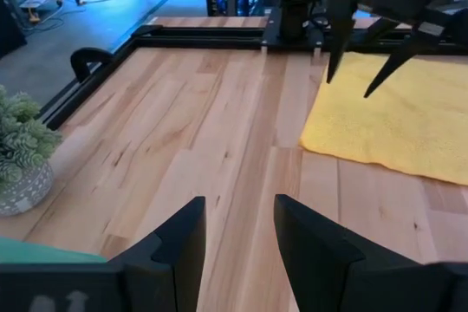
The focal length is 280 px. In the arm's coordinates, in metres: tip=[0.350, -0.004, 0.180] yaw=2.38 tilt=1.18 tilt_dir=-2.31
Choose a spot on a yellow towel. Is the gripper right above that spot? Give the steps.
Yellow towel: pixel (412, 129)
Going straight down, the gripper lands: below the picture
Gap right in the picture ~ 0.261 m
Gap up in the picture ~ 0.248 m
Picture right, in the arm's axes = (cos(yaw), sin(yaw)) = (cos(2.38), sin(2.38)) = (-0.724, 0.690)
Picture up, in the arm's axes = (-sin(yaw), cos(yaw)) = (-0.690, -0.724)
Move = gap right * picture right + gap up * picture up = 0.261 * (-0.724, 0.690) + 0.248 * (-0.690, -0.724) = (-0.360, 0.001) m
Target = tip + move = (0.350, -0.004) + (-0.360, 0.001) = (-0.010, -0.003) m
Distance to move = sqrt((-0.360)**2 + 0.001**2) = 0.360 m
Lined up (within 0.02 m)? 0.360 >= 0.02, so no
